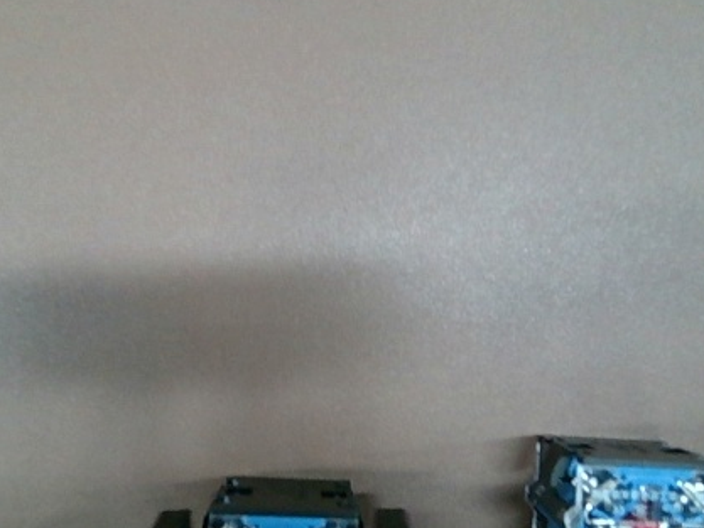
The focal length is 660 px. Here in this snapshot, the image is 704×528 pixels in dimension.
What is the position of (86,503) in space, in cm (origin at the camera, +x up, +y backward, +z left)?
(-6.1, -15.9, 6.7)

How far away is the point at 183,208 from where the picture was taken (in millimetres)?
163

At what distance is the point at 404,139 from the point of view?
0.166 meters

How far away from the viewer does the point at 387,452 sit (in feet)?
0.535

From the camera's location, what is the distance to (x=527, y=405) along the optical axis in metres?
0.165

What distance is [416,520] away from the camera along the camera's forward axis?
16.3cm

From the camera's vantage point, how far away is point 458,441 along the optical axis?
0.538 ft

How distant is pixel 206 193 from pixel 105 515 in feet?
0.281

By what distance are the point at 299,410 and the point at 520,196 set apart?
0.077 m

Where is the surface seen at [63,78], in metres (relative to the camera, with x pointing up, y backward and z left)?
(0.046, -0.163, 0.072)

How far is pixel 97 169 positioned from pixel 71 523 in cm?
9.0

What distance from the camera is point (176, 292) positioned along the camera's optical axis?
0.162 metres

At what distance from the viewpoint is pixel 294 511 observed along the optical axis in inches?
5.43

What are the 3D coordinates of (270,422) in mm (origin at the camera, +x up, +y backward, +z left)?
(-40, -162, 20)

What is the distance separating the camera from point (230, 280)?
0.163 meters

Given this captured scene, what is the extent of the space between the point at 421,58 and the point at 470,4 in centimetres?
1.8

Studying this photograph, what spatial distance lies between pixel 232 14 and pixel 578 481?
0.137m
